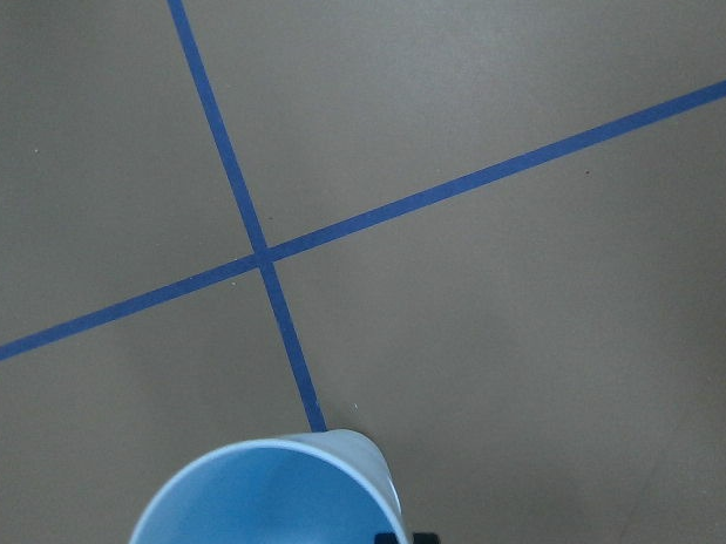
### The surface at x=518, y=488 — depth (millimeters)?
333 millimeters, roughly.

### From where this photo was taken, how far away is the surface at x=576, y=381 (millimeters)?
Depth: 336 millimeters.

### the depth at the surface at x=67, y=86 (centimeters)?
Its depth is about 38.6 centimeters.

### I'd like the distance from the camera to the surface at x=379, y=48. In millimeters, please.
About 366 millimeters from the camera.

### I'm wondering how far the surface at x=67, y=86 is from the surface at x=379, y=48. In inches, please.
Estimated: 8.9 inches.

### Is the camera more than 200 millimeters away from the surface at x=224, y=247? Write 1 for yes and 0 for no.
1

